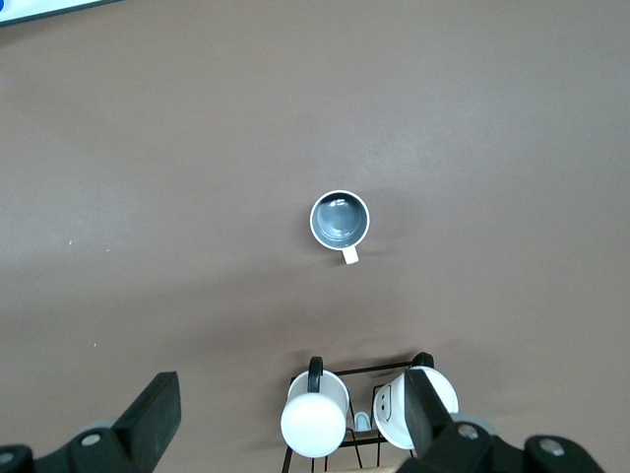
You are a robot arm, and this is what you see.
Which is the more faraway one, the spot at pixel (33, 394) or the spot at pixel (247, 19)?

The spot at pixel (33, 394)

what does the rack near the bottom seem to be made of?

thin metal wire

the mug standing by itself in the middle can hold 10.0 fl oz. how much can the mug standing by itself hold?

10.0 fl oz

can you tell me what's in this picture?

a mug with a blue-grey inside sits alone on a plain greyish-brown surface, with two white mugs on a dark rack below it and black gripper fingers along the bottom edge.

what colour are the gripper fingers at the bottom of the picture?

the gripper fingers are black.

